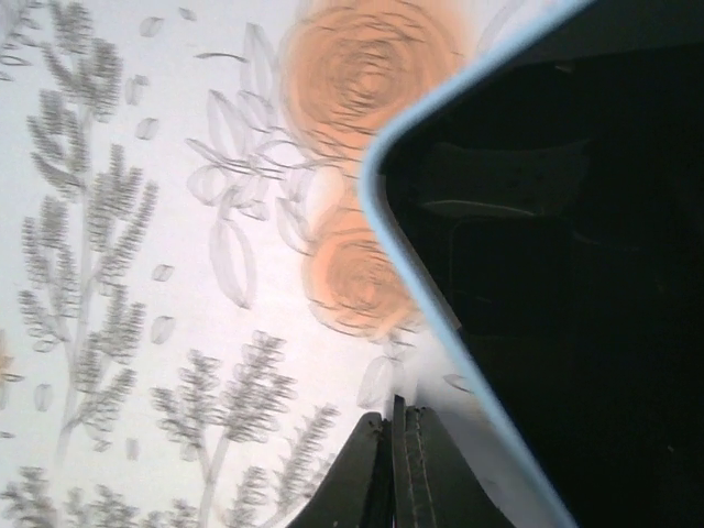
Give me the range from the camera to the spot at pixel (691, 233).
approx. 8.3 centimeters

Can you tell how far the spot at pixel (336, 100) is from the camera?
approx. 10.4 centimeters

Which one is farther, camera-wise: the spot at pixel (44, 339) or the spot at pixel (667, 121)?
the spot at pixel (44, 339)

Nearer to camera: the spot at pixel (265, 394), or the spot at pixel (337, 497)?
the spot at pixel (337, 497)

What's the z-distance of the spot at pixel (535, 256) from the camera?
approx. 9.1 centimeters

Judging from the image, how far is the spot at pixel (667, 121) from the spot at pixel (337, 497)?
approx. 8.7 centimeters

